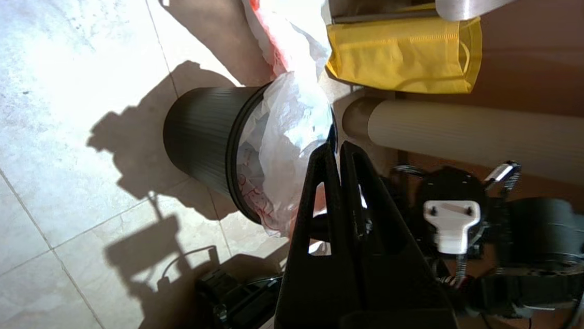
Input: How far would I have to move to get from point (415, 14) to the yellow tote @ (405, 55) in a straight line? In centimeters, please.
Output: Somewhere around 9.4 centimetres.
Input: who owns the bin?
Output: Can't tell from the photo.
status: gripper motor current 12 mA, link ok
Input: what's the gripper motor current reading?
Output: 12 mA
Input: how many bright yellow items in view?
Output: One.
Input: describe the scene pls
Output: The camera looks down at a pale tiled floor in strong light, with hard shadows cast across the tiles. A dark ribbed bin with a translucent plastic liner sits in the middle, with black gripper fingers in front of it. A yellow item, a beige cylindrical object and some black hardware with cables are off to the right.
